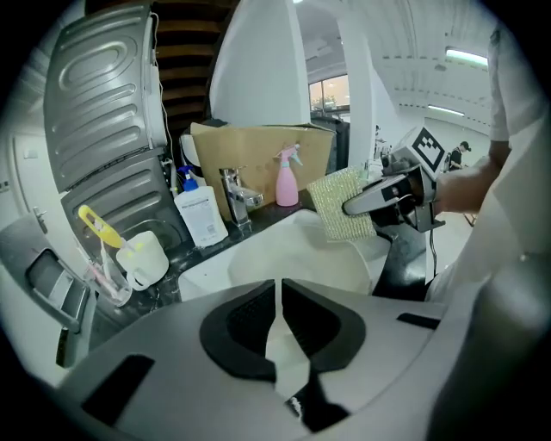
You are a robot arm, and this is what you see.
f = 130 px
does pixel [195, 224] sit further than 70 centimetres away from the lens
no

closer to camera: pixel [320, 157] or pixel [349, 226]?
pixel [349, 226]

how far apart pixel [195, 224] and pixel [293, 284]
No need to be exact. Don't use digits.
twenty-eight centimetres

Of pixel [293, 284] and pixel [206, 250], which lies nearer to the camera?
pixel [293, 284]

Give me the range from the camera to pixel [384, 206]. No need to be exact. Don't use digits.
sixteen centimetres

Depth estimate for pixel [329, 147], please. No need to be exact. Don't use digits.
sixty-one centimetres

